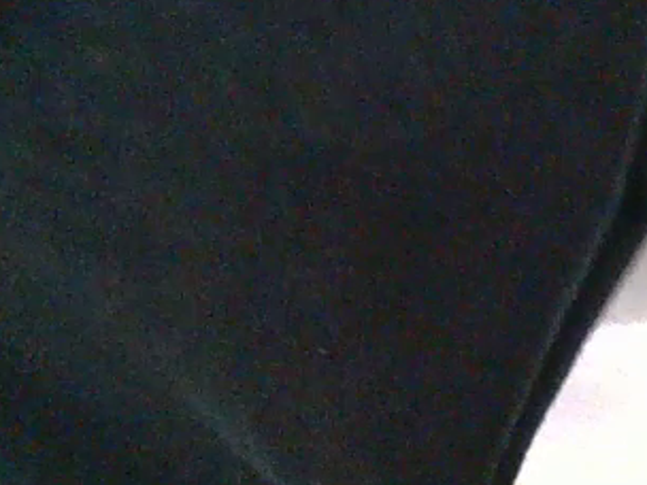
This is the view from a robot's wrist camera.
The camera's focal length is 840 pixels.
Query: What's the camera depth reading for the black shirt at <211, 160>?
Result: 15.8cm.
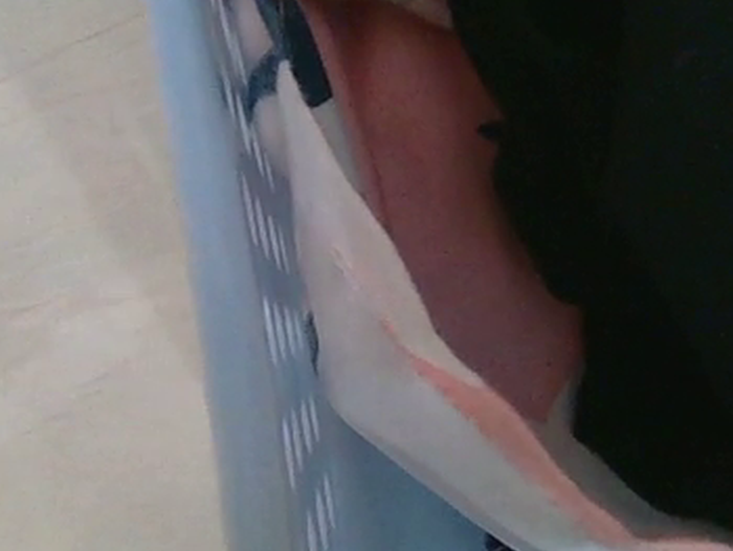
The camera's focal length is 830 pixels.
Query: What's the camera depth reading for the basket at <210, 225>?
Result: 8.4cm.
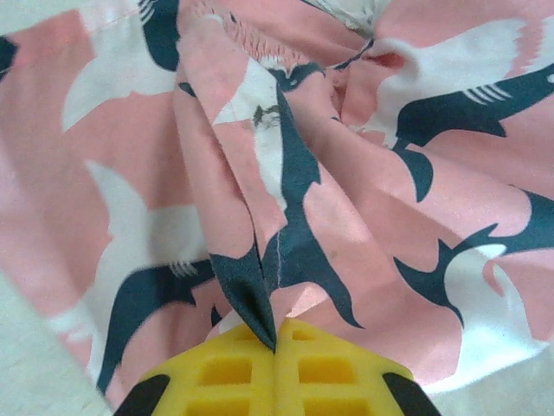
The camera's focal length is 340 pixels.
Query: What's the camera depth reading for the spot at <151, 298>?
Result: 14.7cm.
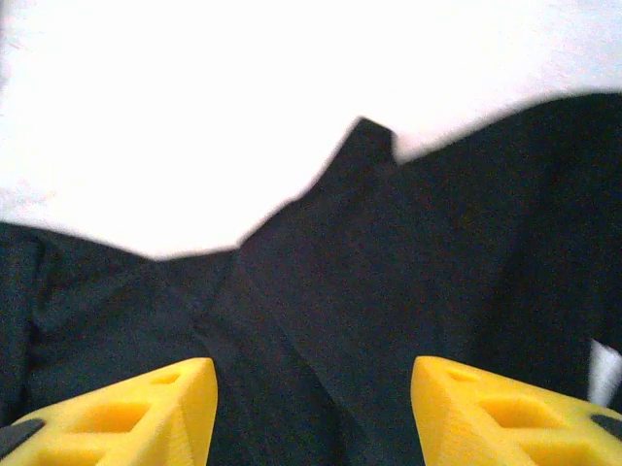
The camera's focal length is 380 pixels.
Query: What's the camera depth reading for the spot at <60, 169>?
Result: 30.3cm.
